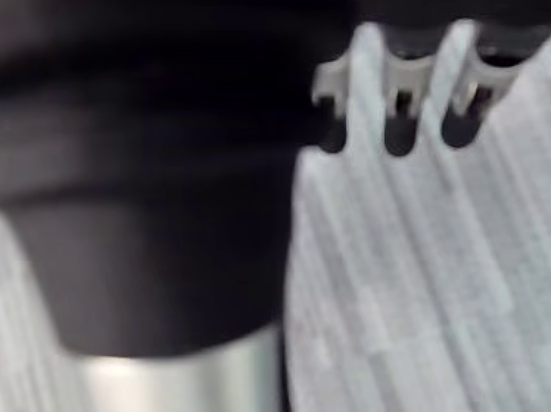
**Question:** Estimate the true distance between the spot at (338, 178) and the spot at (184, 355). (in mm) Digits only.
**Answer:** 642

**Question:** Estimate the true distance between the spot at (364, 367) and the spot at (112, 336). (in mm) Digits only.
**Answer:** 628

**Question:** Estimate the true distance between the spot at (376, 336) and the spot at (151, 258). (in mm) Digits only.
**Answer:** 618

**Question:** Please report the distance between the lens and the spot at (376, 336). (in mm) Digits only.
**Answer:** 625

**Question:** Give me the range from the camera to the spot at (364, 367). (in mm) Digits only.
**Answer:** 629

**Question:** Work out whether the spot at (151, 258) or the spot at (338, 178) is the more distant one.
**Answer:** spot at (338, 178)

